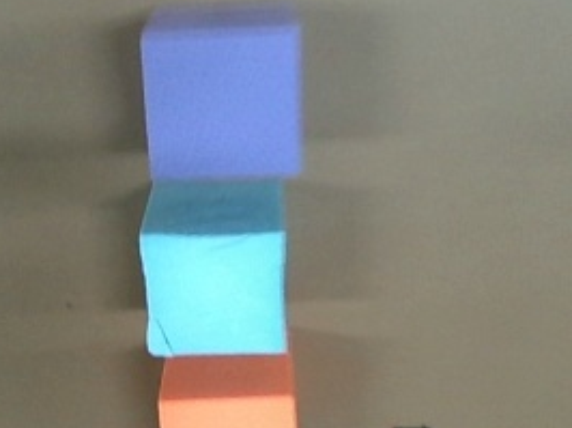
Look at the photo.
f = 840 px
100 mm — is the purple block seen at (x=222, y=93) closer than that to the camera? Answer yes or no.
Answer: no
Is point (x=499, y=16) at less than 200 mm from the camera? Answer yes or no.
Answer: no
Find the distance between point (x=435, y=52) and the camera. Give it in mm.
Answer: 374 mm
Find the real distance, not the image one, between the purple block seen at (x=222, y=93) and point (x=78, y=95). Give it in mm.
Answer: 91 mm
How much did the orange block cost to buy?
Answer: Can't tell from the photo.
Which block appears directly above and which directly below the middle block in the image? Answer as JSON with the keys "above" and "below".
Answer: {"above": "purple-blue block", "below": "orange block"}
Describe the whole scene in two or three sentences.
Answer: Three colored blocks form a vertical line in the image against a plain grayish-brown surface. The top one is purple-blue, the middle one is light blue or cyan with a small crease near its lower left corner, and the bottom one is orange and cut off by the edge of the photo.
